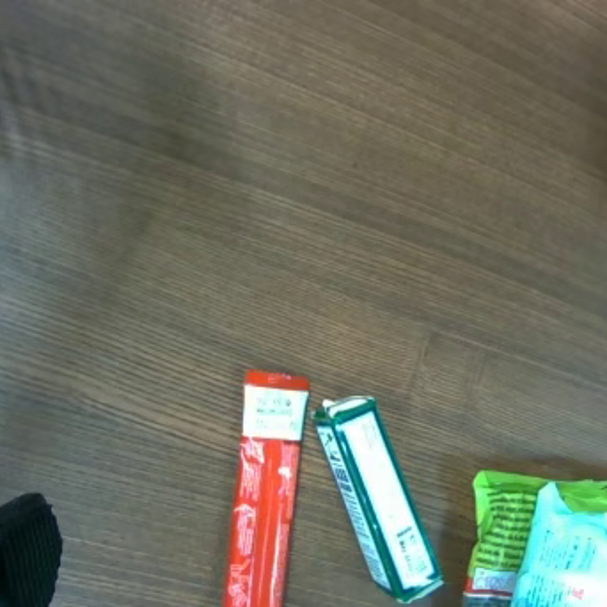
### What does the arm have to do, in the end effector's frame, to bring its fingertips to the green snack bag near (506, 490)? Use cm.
8.5 cm to the right, then 14.4 cm down, then 16.6 cm forward

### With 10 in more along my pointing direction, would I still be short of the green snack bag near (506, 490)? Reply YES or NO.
NO

